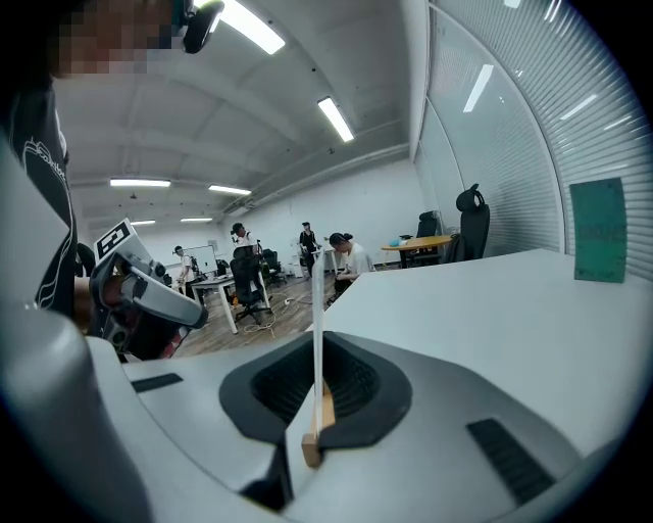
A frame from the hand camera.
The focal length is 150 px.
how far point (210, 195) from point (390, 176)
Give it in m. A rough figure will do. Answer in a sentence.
That's roughly 6.1 m.
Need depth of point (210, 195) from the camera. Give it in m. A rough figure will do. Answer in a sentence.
It's roughly 4.7 m from the lens.
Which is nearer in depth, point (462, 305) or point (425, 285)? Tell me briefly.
Point (462, 305).
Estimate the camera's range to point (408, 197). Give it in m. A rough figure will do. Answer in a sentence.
Point (408, 197) sits about 3.6 m away.
